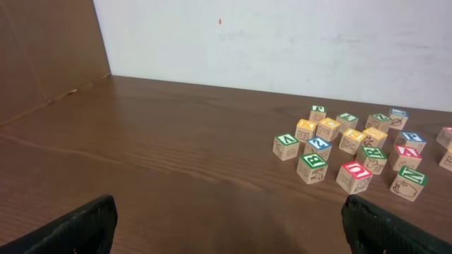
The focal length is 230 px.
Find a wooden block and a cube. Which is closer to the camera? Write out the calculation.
Wooden block: pixel (286, 144), depth ~ 36.0 cm
Cube: pixel (313, 165), depth ~ 32.0 cm
Compare the depths: 32.0 < 36.0
Closer to the camera: cube
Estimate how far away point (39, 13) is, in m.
0.485
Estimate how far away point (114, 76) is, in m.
0.696
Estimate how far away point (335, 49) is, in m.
0.528
